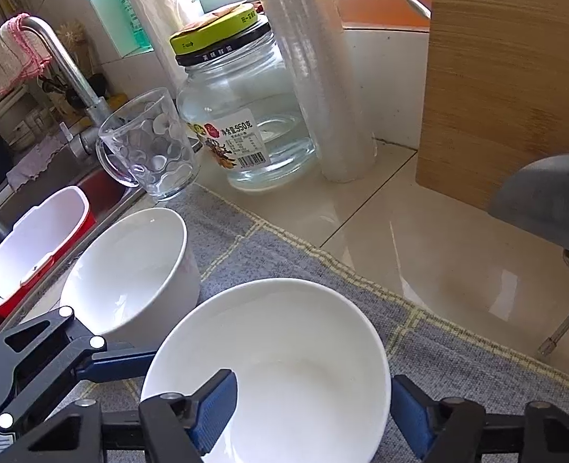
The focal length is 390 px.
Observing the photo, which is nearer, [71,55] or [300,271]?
[300,271]

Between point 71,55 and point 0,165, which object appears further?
point 0,165

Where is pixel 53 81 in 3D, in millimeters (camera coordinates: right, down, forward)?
(-610, -415, 856)

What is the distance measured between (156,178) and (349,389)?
0.985ft

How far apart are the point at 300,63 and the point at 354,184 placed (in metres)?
0.104

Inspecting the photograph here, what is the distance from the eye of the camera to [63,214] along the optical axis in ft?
1.752

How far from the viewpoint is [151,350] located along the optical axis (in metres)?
0.165

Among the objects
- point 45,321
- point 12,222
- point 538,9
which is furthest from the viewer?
point 12,222

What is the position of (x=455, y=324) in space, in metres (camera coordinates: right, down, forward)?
(0.091, 0.048, 0.191)

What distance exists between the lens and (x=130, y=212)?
1.323 ft

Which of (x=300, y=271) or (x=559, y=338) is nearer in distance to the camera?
(x=559, y=338)

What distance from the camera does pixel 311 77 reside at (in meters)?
0.259

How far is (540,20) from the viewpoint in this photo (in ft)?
0.381

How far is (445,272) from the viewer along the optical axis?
0.217 metres

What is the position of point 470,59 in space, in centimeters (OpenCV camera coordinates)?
(8.0, -8.0, 14.9)

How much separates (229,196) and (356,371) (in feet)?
0.778

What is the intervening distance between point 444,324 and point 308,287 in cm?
8.8

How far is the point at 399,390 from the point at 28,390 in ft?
0.504

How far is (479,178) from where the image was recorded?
0.166 m

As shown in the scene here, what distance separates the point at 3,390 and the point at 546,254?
11.75 inches

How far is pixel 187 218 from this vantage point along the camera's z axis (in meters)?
0.346

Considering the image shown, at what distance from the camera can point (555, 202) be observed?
5.29 inches

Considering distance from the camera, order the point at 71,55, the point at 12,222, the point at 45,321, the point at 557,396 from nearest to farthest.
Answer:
the point at 557,396 < the point at 45,321 < the point at 71,55 < the point at 12,222
